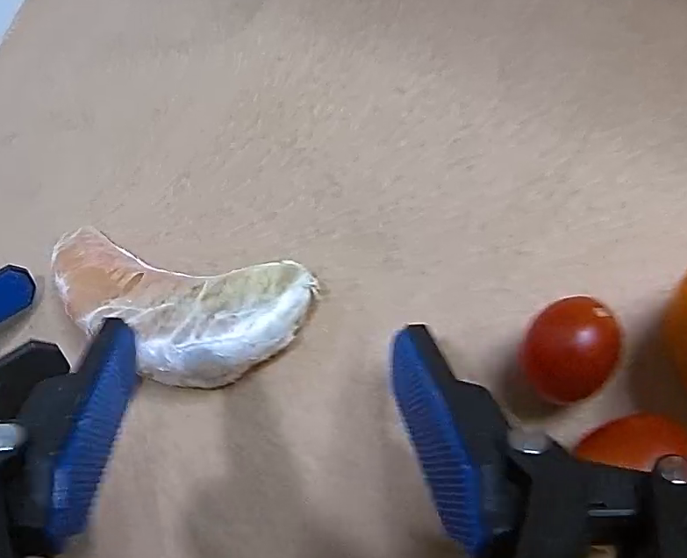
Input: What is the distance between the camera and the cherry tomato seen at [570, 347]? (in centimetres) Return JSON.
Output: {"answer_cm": 11.2}
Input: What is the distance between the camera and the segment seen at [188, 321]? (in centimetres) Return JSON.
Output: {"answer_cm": 15.3}
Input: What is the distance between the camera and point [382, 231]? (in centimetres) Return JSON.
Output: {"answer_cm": 15.6}
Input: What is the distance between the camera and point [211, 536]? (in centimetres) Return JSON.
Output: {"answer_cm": 15.0}
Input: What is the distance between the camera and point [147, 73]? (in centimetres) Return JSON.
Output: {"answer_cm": 21.1}
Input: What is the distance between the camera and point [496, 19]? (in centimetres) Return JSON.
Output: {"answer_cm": 15.7}
